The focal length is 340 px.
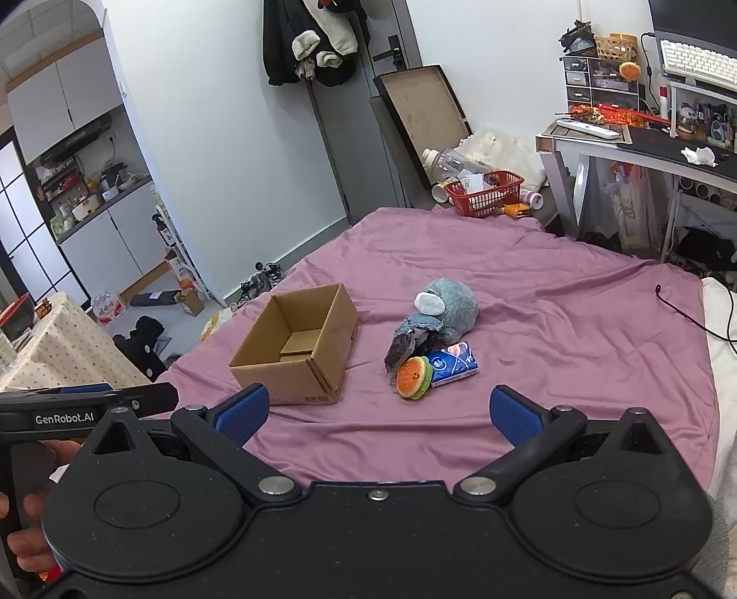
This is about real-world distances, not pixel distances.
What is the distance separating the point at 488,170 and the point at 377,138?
78.5cm

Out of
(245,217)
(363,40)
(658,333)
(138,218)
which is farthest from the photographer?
(138,218)

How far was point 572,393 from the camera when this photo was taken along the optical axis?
39.3cm

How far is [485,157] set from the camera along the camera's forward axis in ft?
3.26

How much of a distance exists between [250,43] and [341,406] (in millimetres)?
1728

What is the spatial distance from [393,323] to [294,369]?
0.710 ft

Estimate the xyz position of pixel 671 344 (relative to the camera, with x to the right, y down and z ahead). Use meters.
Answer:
(0.455, 0.062, 0.385)

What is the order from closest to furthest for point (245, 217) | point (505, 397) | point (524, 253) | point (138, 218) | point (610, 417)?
point (505, 397)
point (610, 417)
point (524, 253)
point (245, 217)
point (138, 218)

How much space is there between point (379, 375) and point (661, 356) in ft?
1.45

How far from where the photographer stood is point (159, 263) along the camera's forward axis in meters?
2.30

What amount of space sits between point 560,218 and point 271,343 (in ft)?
2.66

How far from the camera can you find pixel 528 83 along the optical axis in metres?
0.89

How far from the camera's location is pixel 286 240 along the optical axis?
5.990ft

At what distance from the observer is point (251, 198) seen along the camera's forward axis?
1.60m

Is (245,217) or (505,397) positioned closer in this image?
(505,397)

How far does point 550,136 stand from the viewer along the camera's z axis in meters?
0.58

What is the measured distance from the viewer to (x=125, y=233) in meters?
2.03

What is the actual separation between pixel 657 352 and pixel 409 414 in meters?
0.39

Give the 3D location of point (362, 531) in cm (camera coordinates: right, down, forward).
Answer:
(-0.2, 3.6, 4.6)

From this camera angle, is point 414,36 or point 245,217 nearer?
point 414,36

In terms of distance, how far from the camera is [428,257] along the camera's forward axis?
29.22 inches

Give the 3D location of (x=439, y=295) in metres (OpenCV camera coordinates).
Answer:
(0.092, -0.014, 0.513)

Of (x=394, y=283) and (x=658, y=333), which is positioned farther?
(x=394, y=283)
